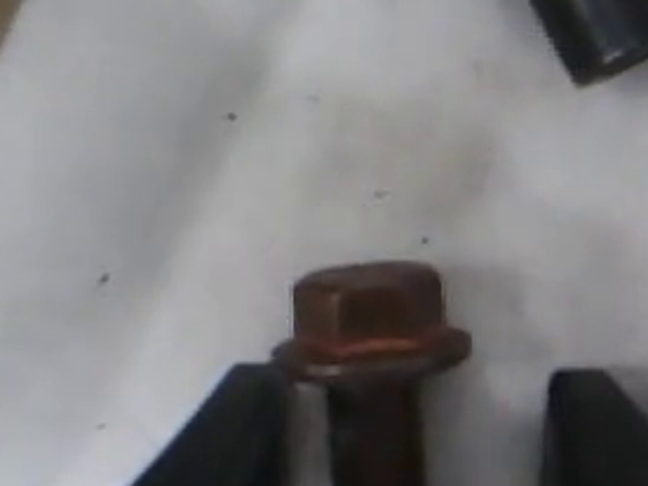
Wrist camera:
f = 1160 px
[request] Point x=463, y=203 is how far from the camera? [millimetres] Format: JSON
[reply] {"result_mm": 128}
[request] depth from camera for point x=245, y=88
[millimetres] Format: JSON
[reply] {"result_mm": 131}
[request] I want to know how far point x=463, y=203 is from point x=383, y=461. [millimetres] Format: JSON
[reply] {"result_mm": 30}
